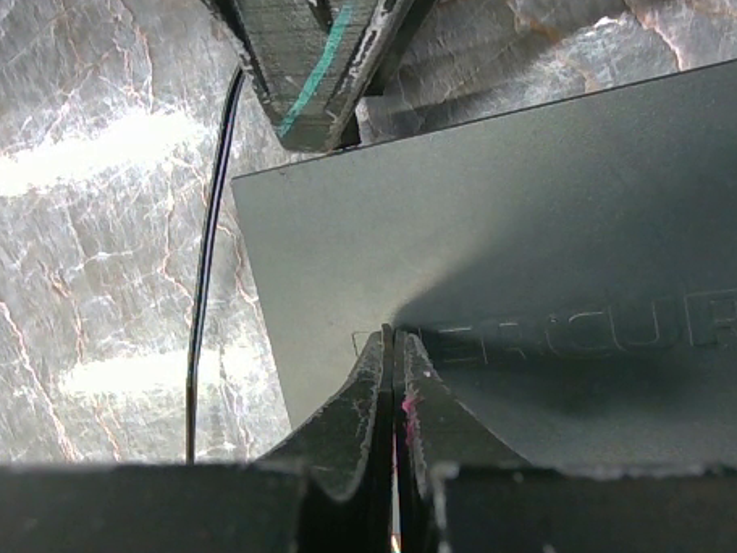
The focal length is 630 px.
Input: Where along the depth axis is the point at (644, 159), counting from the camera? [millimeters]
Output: The depth is 122 millimeters.
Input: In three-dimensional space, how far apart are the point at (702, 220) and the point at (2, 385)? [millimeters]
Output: Looks like 257 millimeters.
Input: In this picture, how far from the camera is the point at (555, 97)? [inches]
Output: It's about 5.9 inches away.
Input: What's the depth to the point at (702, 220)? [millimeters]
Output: It's roughly 120 millimeters from the lens.
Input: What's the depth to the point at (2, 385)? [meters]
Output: The camera is 0.258 meters from the point at (2, 385).
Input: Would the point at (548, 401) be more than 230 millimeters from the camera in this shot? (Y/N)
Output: N.
